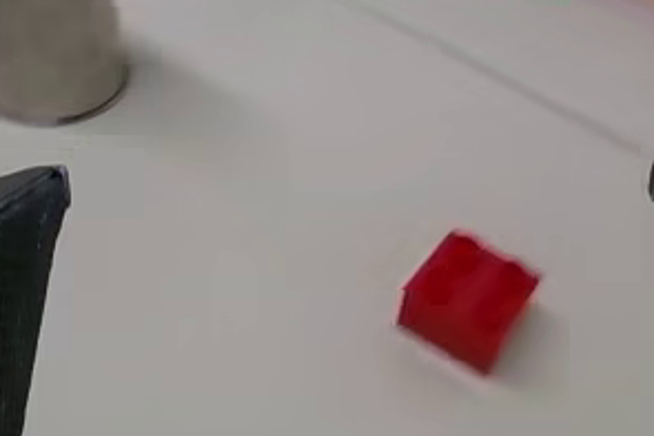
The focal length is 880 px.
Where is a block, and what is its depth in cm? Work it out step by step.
Pixel: (468, 297)
Opposite edges: (417, 270), (515, 326)
Apparent size = sqrt((515 - 417)**2 + (326 - 270)**2) = 113 px
Real size ~ 3.1 cm
Distance from the camera = focal length * real size / apparent size = 880 * 3.1 / 113 = 24.1 cm
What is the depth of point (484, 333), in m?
0.245
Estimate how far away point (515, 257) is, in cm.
28.6
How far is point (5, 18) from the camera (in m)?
0.300
